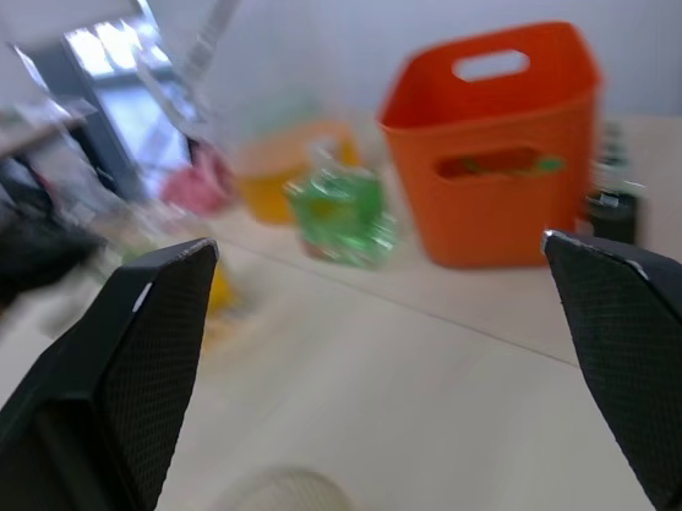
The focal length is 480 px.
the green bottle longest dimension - 14 centimeters.
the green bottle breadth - 10 centimeters.
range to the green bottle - 48 centimeters.
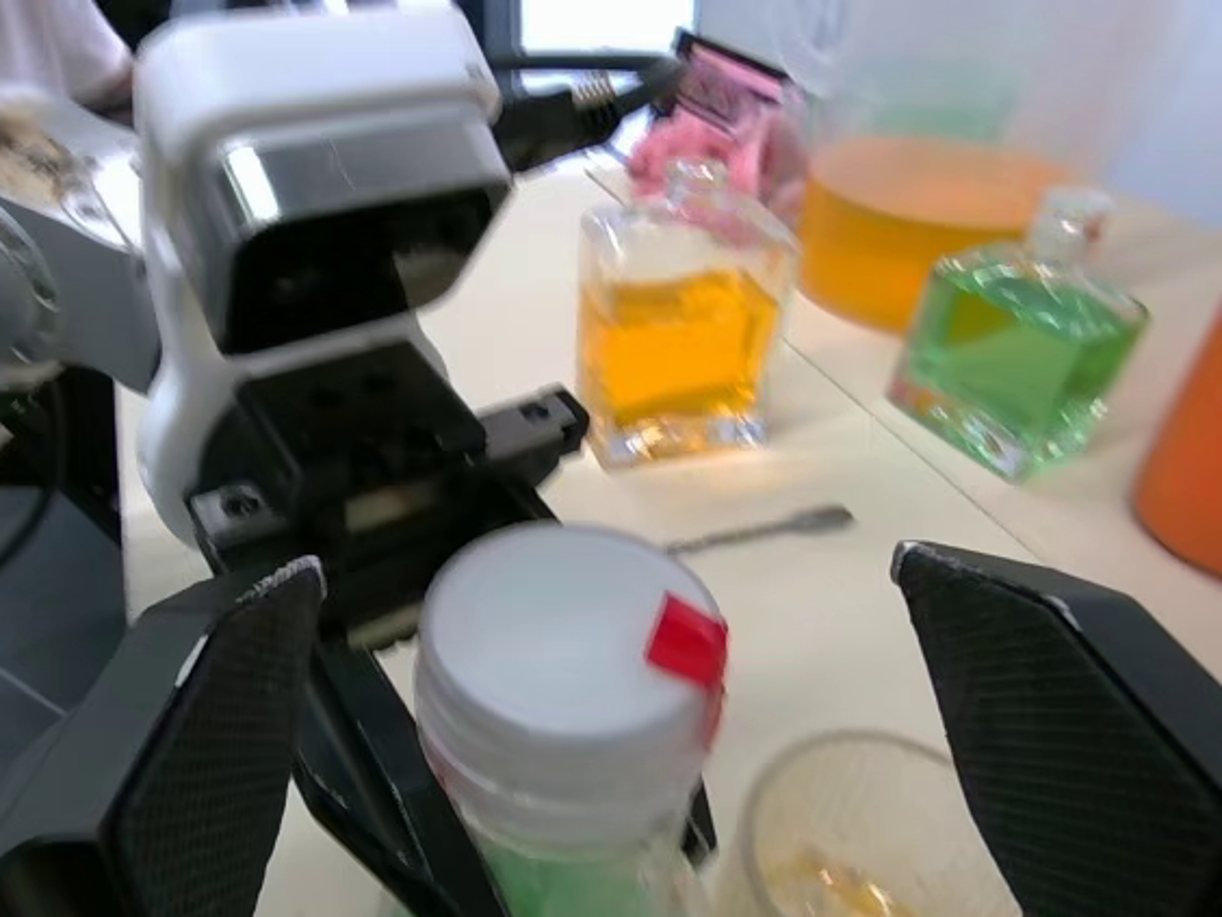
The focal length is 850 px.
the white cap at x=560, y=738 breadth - 4 centimeters.
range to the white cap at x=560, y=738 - 10 centimeters.
